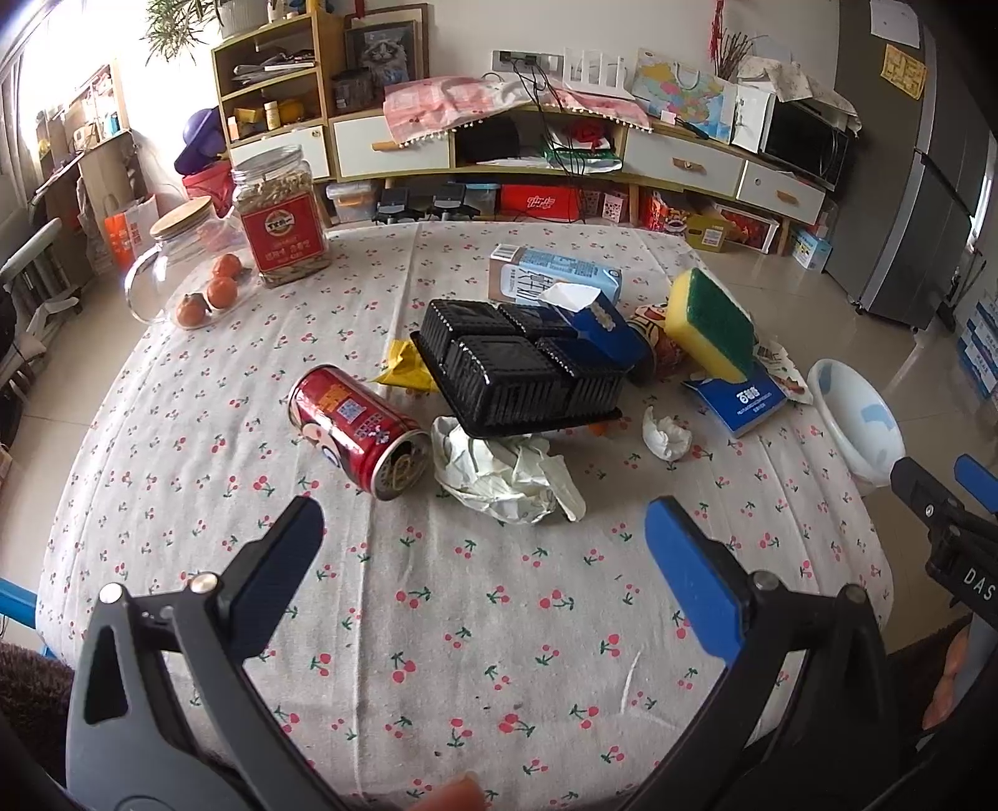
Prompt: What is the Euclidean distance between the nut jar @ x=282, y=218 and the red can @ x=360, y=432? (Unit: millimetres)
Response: 291 mm

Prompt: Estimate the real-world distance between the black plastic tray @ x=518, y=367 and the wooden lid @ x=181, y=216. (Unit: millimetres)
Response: 397 mm

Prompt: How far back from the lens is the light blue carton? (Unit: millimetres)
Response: 321 mm

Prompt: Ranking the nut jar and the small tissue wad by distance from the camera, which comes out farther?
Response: the nut jar

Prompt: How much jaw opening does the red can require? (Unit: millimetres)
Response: 47 mm

